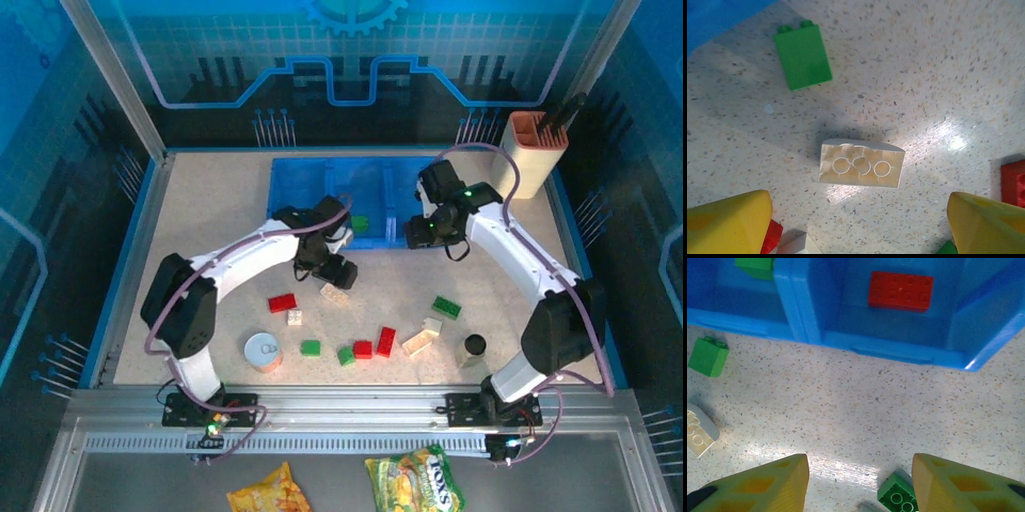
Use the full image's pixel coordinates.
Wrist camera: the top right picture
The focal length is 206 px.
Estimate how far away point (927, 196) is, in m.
0.197
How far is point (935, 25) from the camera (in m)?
0.161
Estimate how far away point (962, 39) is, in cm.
16.6
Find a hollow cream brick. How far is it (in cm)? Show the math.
Position in the image: (861, 165)
Edge pixels: (820, 159), (902, 166)
Apparent size = sqrt((902 - 820)^2 + (166 - 159)^2) = 82 px
Actual size ≈ 6.3 cm
Depth = focal length * actual size / apparent size = 206 * 6.3 / 82 = 15.8 cm
